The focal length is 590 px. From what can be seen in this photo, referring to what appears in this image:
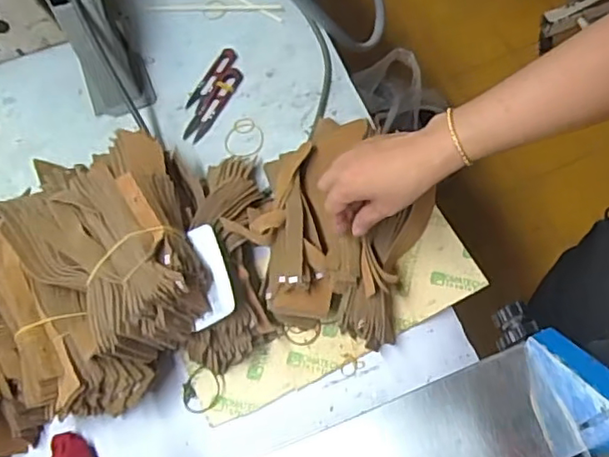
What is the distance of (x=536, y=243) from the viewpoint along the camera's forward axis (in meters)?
1.451

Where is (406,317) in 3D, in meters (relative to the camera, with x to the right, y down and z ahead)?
(0.107, 0.093, 0.599)

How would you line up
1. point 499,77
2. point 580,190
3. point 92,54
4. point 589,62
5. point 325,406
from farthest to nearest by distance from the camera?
point 499,77 > point 580,190 > point 92,54 > point 325,406 > point 589,62

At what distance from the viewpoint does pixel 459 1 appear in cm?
173.4

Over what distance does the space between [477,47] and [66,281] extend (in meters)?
1.421

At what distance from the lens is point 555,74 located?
42.2 centimetres

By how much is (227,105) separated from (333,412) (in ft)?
1.322

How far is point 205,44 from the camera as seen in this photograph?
0.824 meters

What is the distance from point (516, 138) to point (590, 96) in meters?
0.062

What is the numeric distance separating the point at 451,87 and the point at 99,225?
129.3cm

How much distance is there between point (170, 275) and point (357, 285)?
0.175 metres

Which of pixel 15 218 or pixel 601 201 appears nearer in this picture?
pixel 15 218

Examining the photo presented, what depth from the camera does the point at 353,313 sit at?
0.571 m

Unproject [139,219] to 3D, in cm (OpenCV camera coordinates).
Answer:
(-15.1, -0.7, 58.1)

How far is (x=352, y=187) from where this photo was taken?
0.509 m

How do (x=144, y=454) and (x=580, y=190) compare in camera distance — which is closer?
(x=144, y=454)

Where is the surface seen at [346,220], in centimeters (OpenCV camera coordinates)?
(4.3, -0.7, 57.2)

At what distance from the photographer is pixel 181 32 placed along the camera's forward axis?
839 mm

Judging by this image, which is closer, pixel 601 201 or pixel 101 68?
pixel 101 68

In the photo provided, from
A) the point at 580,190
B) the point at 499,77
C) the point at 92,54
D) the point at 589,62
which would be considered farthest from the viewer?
the point at 499,77

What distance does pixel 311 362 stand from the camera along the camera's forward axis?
1.962ft

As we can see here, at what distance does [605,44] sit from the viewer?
400 millimetres

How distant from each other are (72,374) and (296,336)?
0.205 metres
